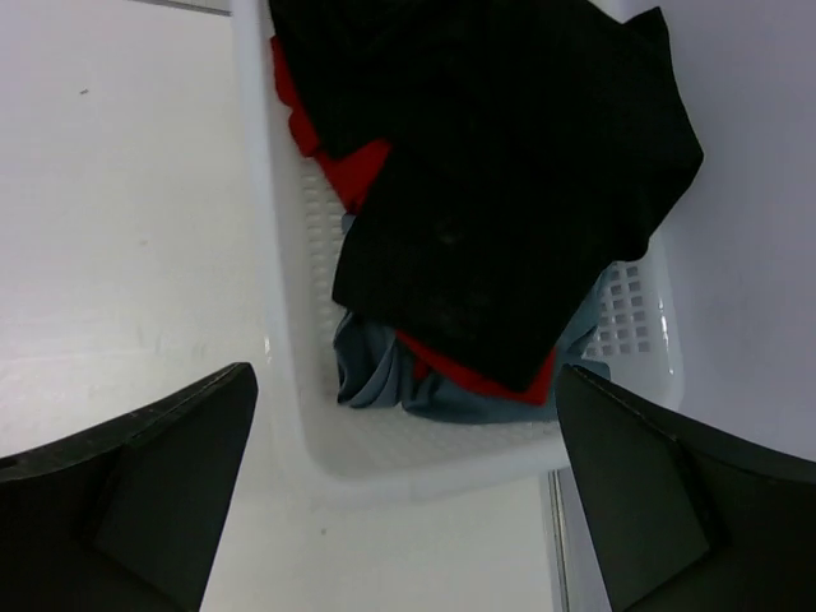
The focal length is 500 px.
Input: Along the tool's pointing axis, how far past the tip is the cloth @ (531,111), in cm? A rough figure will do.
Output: 19 centimeters
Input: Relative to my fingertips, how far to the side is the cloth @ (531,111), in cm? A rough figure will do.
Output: Right 7 centimeters
